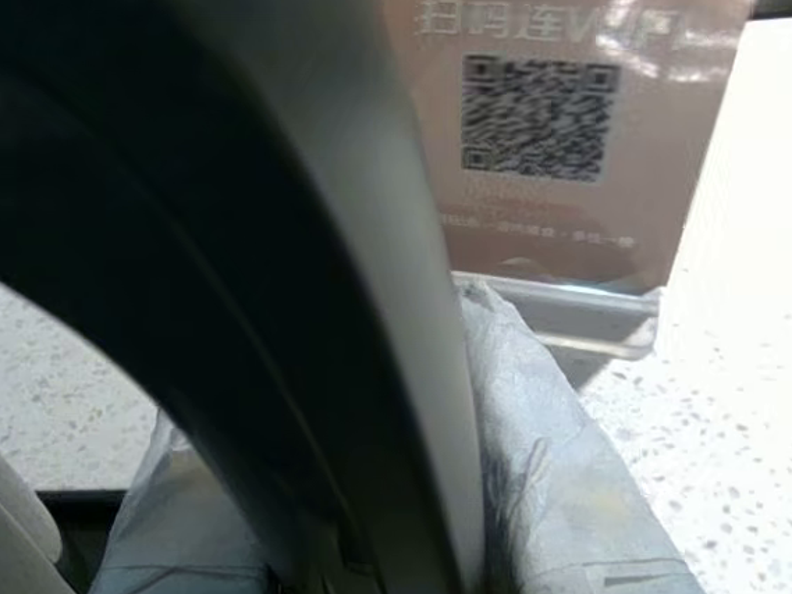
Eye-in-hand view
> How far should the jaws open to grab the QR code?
45 mm.
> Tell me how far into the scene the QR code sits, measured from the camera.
267 mm.
